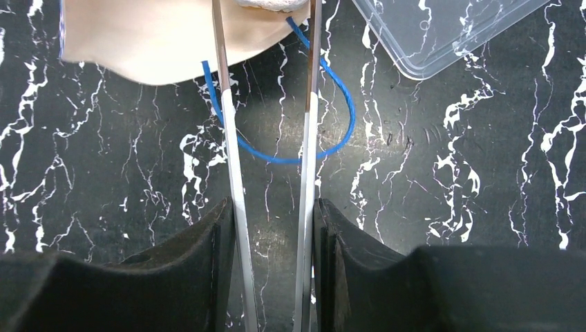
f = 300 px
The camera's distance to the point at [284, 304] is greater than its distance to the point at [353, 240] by 235 mm.
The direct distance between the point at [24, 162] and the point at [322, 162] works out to 332 mm.
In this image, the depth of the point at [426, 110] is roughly 323 mm.
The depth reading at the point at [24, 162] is 331 mm.
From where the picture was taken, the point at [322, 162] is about 325 mm away.
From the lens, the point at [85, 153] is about 330 mm away.
